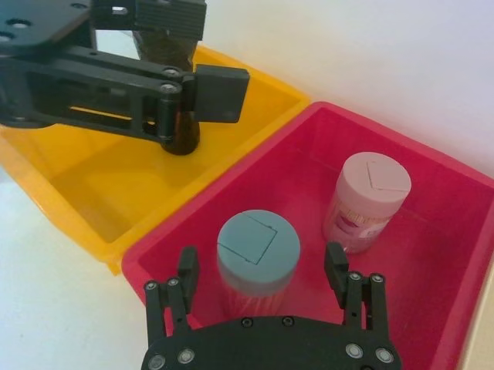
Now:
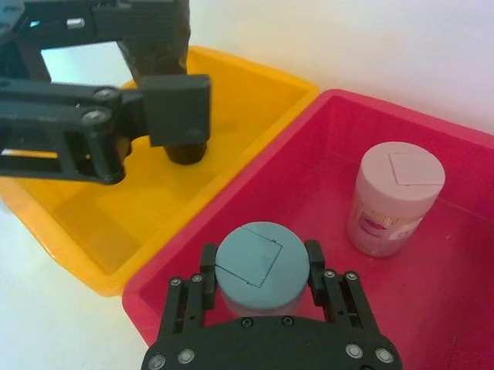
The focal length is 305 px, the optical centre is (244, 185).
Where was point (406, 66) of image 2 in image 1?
[388, 90]
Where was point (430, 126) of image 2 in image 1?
[402, 143]
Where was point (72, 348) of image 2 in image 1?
[62, 310]
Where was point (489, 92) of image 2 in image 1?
[452, 122]
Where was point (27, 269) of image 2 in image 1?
[19, 235]
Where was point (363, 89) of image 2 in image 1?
[349, 104]
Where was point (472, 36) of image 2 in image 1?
[443, 73]
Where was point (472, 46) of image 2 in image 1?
[442, 81]
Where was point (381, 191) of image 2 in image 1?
[358, 192]
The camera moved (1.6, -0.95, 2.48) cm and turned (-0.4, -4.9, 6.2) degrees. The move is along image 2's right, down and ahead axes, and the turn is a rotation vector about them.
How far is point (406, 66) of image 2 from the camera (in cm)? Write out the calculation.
Same point in image 1: (388, 90)
Lens distortion: small
With the camera's turn undone = (388, 90) rotated by (0.4, 4.9, -6.2) degrees = (410, 66)
Shift in x = 410 - 406 = 4 px, too small to triangulate
Depth by eye ≈ 24.7 cm
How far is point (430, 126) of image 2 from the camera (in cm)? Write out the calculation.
Same point in image 1: (402, 143)
Lens distortion: small
With the camera's turn undone = (402, 143) rotated by (0.4, 4.9, -6.2) degrees = (431, 120)
Shift in y = 120 - 126 = -6 px, too small to triangulate
Depth by eye ≈ 21.9 cm
